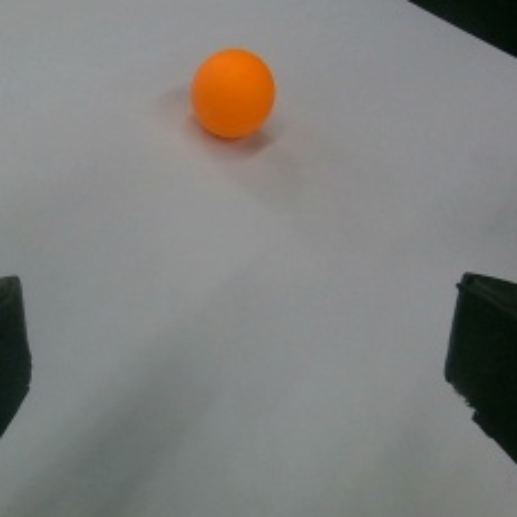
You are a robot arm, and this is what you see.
Input: Would you say the ball is wider than 2.4 centimeters? Return a boolean.
Output: True
Input: Depth to the ball, please. Give it in cm.
Output: 21.6
